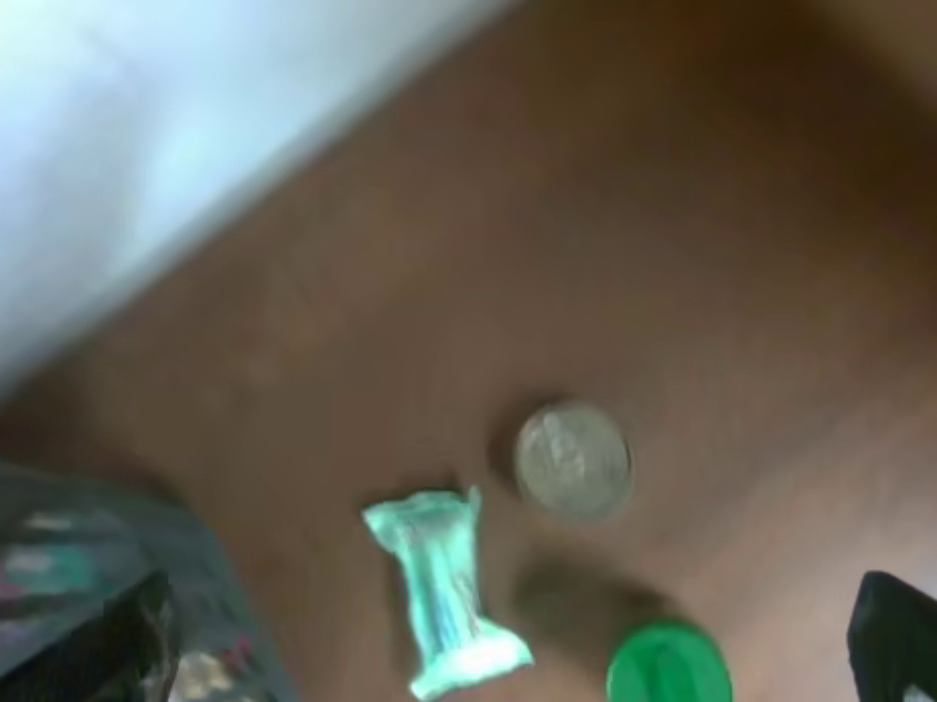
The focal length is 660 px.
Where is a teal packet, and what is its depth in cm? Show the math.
Location: (424, 526)
Edges: (413, 495), (474, 682)
Size in pixels = sqrt((474 - 413)^2 + (682 - 495)^2) = 197 px
Physical size ≈ 12.3 cm
Distance from the camera = focal length * physical size / size in pixels = 660 * 12.3 / 197 = 41.2 cm
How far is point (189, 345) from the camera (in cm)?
51.9
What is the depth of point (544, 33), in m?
0.522
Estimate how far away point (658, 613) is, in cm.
42.6
